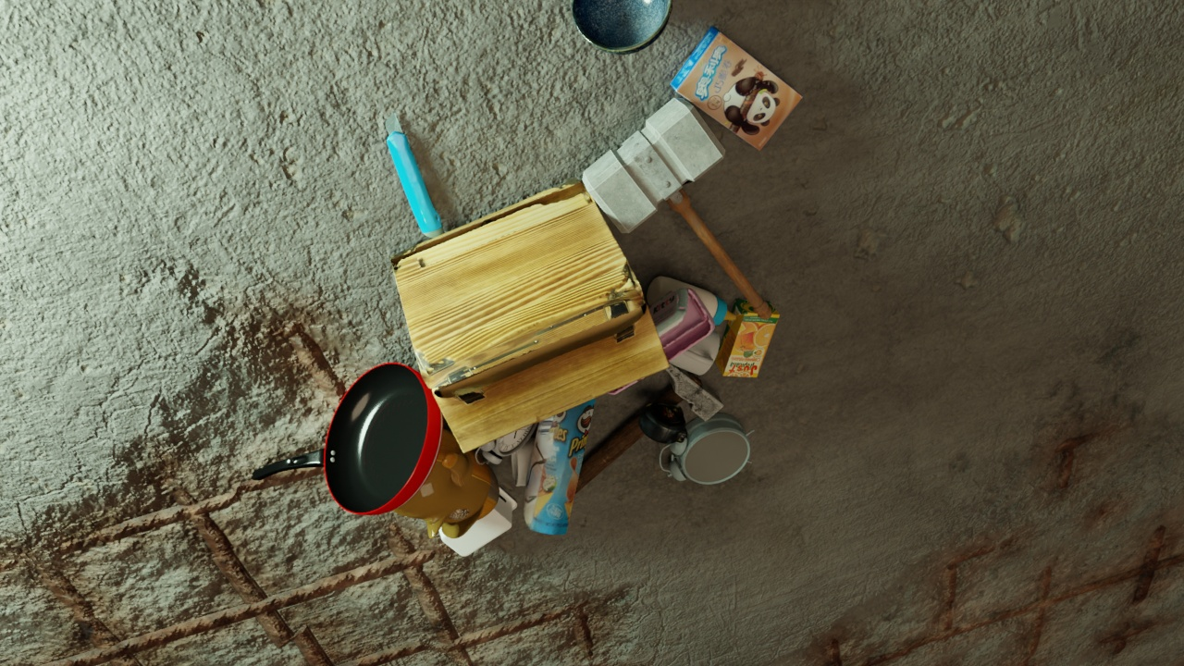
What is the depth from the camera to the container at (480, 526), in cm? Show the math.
Edges: (447, 546), (516, 502)
Real span across the view ≈ 13.4 cm
Span in the image = sqrt((516 - 447)^2 + (546 - 502)^2) = 82 px
Focal length ≈ 850 px
Distance from the camera = focal length * real span / span in the image = 850 * 13.4 / 82 = 138.9 cm
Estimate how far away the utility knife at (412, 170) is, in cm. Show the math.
Edges: (387, 118), (436, 236)
Real span across the view ≈ 16.0 cm
Span in the image = sqrt((436 - 387)^2 + (236 - 118)^2) = 128 px
Distance from the camera = focal length * real span / span in the image = 850 * 16.0 / 128 = 106.2 cm
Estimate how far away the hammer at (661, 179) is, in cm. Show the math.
Edges: (624, 140), (769, 317)
Real span across the view ≈ 30.2 cm
Span in the image = sqrt((769 - 624)^2 + (317 - 140)^2) = 229 px
Distance from the camera = focal length * real span / span in the image = 850 * 30.2 / 229 = 112.1 cm
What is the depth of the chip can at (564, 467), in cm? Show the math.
Edges: (569, 409), (542, 534)
Real span across the view ≈ 18.9 cm
Span in the image = sqrt((569 - 542)^2 + (534 - 409)^2) = 128 px
Distance from the camera = focal length * real span / span in the image = 850 * 18.9 / 128 = 125.5 cm
